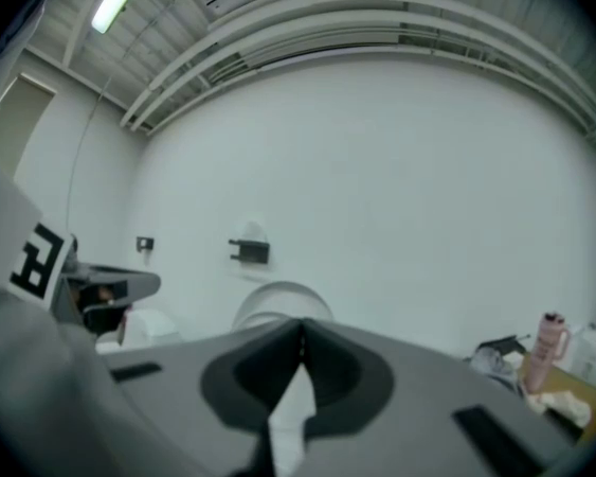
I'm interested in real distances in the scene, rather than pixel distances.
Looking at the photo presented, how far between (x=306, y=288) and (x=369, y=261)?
0.29 m

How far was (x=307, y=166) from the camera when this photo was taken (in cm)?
72.8

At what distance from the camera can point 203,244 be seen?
2.836 feet

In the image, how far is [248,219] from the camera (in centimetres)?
78.4

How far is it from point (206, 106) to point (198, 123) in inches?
9.23

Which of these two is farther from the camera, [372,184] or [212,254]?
[212,254]

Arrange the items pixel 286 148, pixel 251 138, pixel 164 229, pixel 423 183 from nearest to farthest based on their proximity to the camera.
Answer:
1. pixel 423 183
2. pixel 286 148
3. pixel 251 138
4. pixel 164 229

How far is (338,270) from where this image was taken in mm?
617

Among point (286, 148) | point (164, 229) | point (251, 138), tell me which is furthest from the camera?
point (164, 229)

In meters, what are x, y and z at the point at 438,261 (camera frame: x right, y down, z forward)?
(0.552, 0.088, 0.497)

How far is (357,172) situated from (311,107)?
1.738ft

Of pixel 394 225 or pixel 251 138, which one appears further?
pixel 251 138

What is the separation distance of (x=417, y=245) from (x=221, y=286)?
0.93 m

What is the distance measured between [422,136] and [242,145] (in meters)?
1.01

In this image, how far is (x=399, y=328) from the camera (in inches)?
19.92

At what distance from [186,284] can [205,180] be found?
681 millimetres

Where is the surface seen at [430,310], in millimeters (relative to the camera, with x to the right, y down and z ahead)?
(514, 278, 478)

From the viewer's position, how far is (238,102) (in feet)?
3.34

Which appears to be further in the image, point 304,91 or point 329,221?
point 304,91

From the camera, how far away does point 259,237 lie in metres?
0.72

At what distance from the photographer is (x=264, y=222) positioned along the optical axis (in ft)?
2.48

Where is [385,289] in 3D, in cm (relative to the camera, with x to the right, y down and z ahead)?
(33.7, 19.8, 54.8)

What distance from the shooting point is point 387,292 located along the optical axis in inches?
21.44
